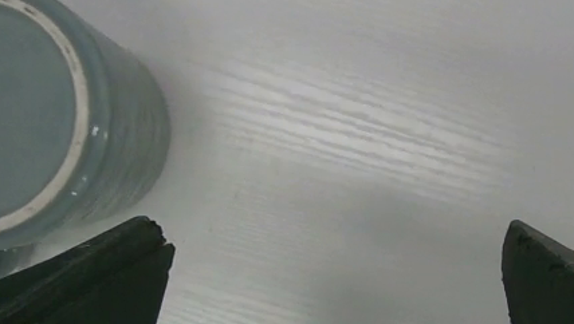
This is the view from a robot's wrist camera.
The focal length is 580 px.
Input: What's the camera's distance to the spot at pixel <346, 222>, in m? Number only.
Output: 0.283
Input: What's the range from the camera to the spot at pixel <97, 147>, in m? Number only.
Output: 0.218
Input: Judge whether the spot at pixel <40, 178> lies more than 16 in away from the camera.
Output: No
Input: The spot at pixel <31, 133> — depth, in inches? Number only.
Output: 8.6
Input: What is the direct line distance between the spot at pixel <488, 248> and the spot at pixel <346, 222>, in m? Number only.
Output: 0.070
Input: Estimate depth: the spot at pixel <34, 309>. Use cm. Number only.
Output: 9.3
